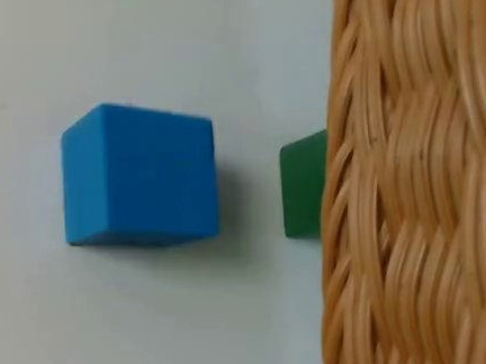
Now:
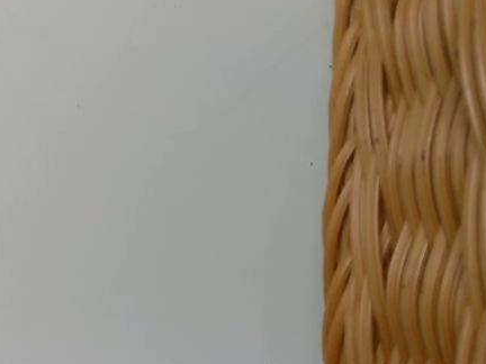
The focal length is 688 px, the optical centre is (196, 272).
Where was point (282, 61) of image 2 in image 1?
out of view
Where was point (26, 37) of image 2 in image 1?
out of view
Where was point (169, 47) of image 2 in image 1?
out of view
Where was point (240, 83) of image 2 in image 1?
out of view
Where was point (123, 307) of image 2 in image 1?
out of view
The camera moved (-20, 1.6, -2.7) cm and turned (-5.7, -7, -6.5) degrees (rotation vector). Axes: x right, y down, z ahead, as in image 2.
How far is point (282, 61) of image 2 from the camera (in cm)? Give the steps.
In image 1: out of view, so can't triangulate
Estimated depth ≈ 28.4 cm
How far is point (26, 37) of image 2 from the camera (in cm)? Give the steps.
In image 1: out of view, so can't triangulate
Estimated depth ≈ 24.7 cm
